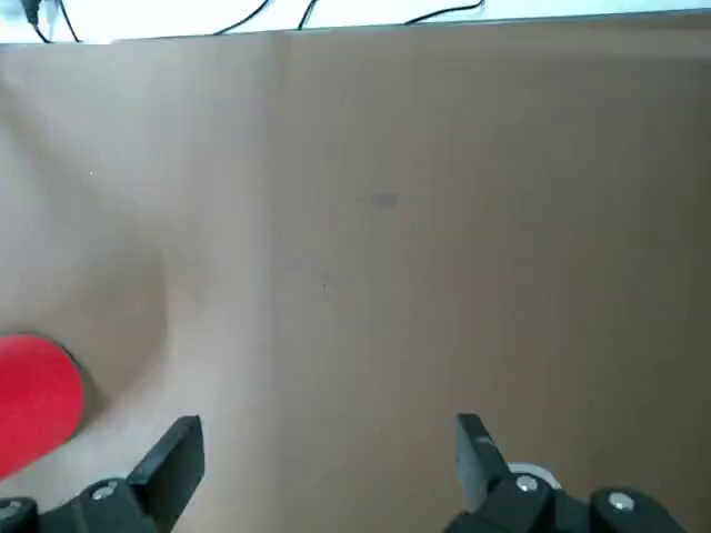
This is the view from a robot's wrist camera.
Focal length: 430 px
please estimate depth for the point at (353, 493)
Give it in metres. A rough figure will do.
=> About 0.64 metres
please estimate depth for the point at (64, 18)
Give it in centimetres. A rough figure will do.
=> About 64 centimetres
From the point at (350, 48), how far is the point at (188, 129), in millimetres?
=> About 270 millimetres
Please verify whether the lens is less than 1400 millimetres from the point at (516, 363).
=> Yes
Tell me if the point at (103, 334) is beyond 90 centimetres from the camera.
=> No
